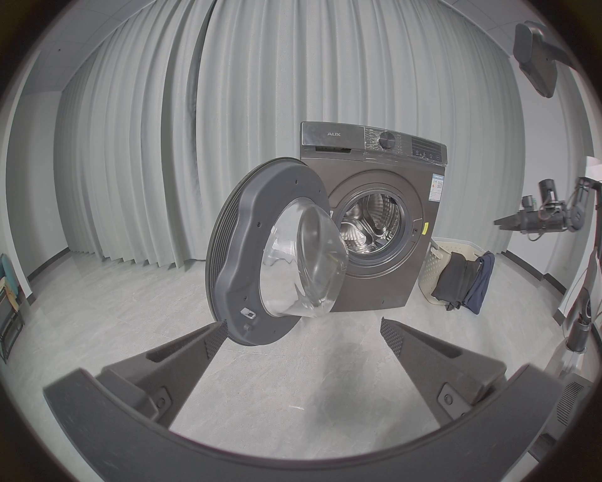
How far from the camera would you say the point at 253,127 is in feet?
2.826

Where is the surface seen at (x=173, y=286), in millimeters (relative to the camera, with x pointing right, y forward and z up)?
(-875, 928, -317)

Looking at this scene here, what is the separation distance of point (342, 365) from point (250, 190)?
693 millimetres

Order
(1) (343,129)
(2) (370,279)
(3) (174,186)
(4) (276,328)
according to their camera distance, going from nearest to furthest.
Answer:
(4) (276,328) < (1) (343,129) < (2) (370,279) < (3) (174,186)

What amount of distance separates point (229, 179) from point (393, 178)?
0.940m

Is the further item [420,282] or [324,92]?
[420,282]

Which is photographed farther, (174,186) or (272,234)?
(174,186)

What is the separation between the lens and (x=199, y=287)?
951 mm

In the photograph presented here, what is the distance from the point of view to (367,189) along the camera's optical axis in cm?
55.2

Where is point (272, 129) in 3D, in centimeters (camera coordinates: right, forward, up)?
(-17.5, 89.0, 69.4)

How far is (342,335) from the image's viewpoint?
2.206ft

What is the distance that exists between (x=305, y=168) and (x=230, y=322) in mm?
329

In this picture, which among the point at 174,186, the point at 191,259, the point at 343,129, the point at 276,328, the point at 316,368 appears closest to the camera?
the point at 276,328

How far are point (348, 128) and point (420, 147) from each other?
0.286 meters

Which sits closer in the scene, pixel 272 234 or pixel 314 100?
pixel 272 234

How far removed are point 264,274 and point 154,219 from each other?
116.8 cm

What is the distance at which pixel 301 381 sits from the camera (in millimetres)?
483

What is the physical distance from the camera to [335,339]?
2.154ft

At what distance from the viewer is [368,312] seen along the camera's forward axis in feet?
2.600

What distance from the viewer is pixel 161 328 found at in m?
0.618

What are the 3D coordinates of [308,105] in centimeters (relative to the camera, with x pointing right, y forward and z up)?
(4.9, 83.0, 82.9)

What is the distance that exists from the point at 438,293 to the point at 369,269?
1.541ft

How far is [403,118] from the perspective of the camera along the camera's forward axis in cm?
83.3
